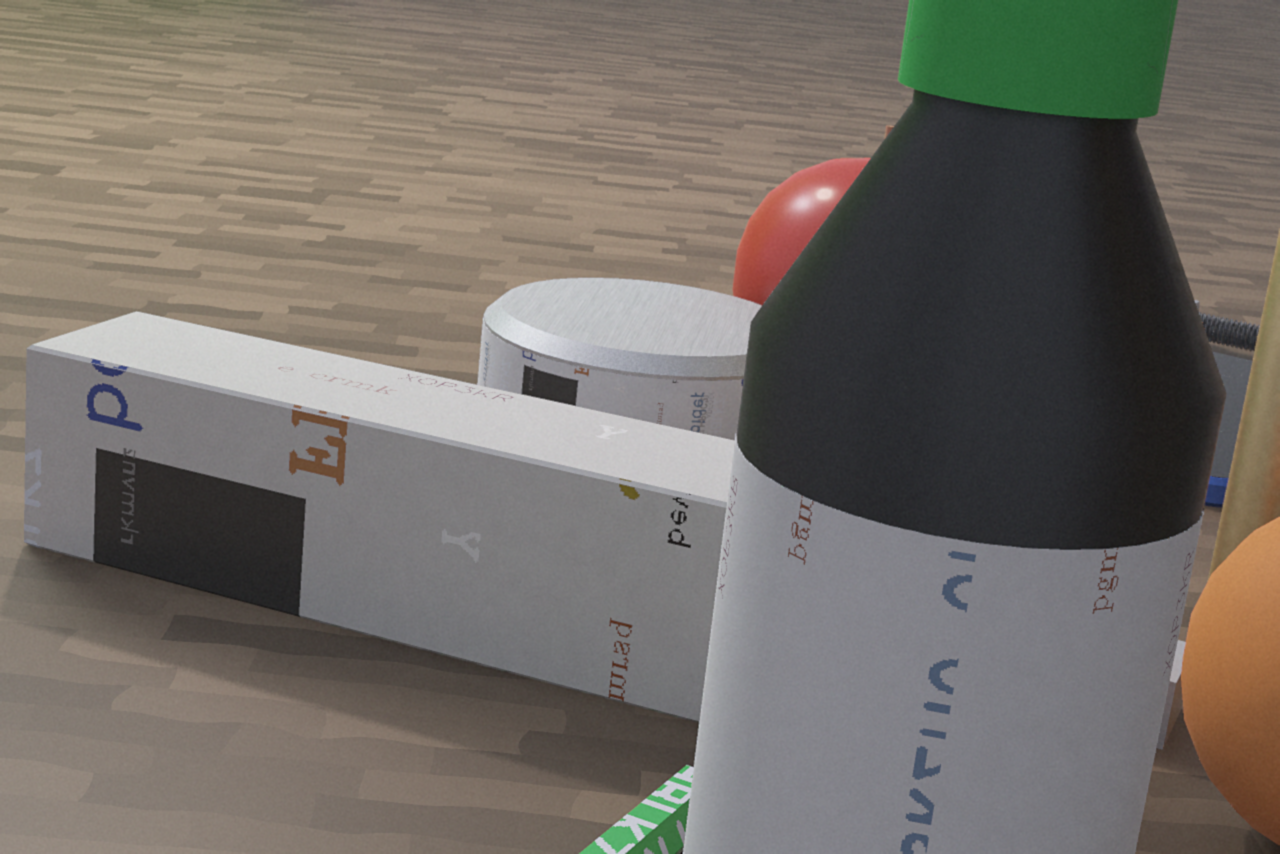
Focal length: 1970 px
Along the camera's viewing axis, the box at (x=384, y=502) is 14.8 inches out.
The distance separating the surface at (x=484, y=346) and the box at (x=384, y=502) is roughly 5.2 inches.
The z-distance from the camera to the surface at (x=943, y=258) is 8.5 inches.
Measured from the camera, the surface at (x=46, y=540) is 16.1 inches away.
